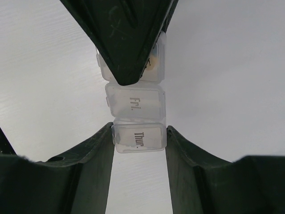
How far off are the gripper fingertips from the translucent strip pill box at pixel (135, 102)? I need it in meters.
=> 0.04 meters
